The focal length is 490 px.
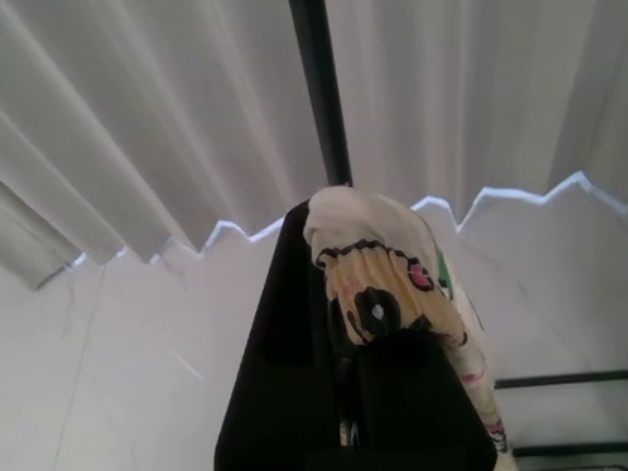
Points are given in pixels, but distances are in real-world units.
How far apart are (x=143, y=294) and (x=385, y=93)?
91.1cm

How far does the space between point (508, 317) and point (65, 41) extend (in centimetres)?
116.0

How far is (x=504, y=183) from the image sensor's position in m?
1.37

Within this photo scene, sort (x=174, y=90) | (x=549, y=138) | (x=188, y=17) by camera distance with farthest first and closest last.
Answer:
(x=549, y=138), (x=174, y=90), (x=188, y=17)

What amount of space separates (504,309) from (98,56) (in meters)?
1.09

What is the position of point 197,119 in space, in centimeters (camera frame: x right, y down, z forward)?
(-27.0, -26.7, 110.0)

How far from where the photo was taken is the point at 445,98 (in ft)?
3.59

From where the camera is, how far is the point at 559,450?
104.0 centimetres

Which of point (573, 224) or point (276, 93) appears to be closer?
point (276, 93)

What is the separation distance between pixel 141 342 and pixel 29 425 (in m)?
0.37

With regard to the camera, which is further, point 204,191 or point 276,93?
point 204,191

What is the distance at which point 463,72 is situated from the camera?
101.7 cm

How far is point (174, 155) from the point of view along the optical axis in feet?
3.97

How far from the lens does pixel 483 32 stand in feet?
3.12

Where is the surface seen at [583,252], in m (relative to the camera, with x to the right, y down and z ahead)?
(0.679, 0.043, 1.272)

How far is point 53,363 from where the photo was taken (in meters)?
1.38

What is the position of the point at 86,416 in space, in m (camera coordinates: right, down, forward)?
(-0.611, 0.485, 1.269)

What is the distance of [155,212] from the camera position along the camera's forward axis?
1367mm

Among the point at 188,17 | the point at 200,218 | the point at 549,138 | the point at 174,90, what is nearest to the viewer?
the point at 188,17

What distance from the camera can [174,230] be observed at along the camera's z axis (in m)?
1.41

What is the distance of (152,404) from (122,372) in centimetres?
13.8

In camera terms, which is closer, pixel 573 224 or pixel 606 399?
pixel 606 399

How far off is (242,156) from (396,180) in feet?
1.38
